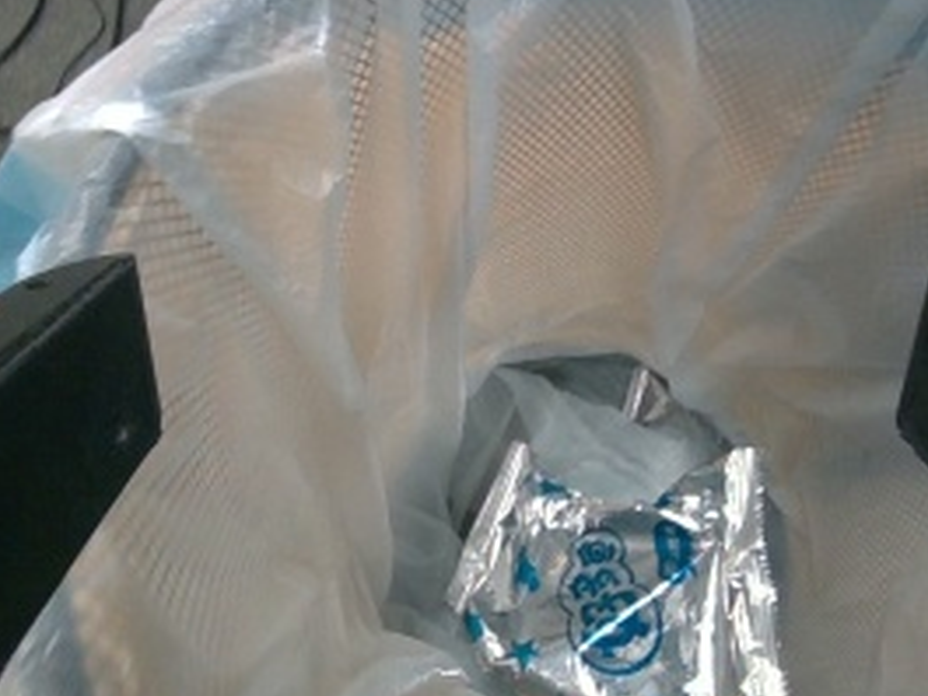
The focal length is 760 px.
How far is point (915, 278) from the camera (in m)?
0.23
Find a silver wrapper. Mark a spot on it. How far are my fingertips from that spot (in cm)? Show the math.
Where the fingertips would meet: at (513, 261), depth ≈ 10.8 cm
Silver wrapper: at (611, 599), depth ≈ 33.4 cm
Forward = object depth - fingertip depth = 33.4 - 10.8 = 22.6 cm
Right of the fingertips ≈ 5.3 cm
Down from the fingertips ≈ 13.9 cm
Total distance = √(forward² + right² + down²) = √(22.6² + 5.3² + 13.9²) = 27.1 cm
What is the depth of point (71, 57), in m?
1.32
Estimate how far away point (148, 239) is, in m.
0.13
